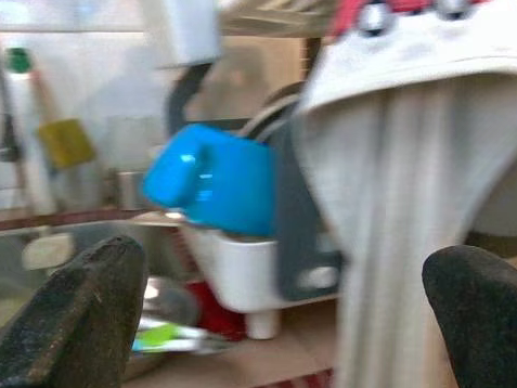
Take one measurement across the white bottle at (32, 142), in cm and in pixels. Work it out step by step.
Real size ≈ 24.4 cm
Edges: (16, 47), (44, 214)
Apparent size = √((44 - 16)² + (214 - 47)²) = 169 px
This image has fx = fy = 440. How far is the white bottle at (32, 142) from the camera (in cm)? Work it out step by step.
Distance = focal length · real size / apparent size = 440 · 24.4 / 169 = 63.5 cm
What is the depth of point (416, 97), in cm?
23.8
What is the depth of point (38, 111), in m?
0.65
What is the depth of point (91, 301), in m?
0.07
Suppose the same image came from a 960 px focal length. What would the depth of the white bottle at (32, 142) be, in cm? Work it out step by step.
Distance = focal length · real size / apparent size = 960 · 24.4 / 169 = 138.6 cm
